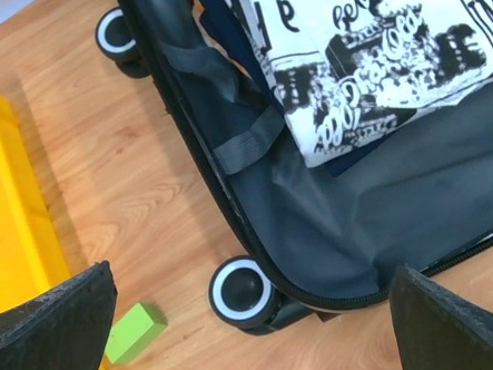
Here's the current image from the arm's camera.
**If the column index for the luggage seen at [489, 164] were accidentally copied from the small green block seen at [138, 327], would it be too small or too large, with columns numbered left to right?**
too small

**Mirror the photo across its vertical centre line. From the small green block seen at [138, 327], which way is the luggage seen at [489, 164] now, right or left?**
left

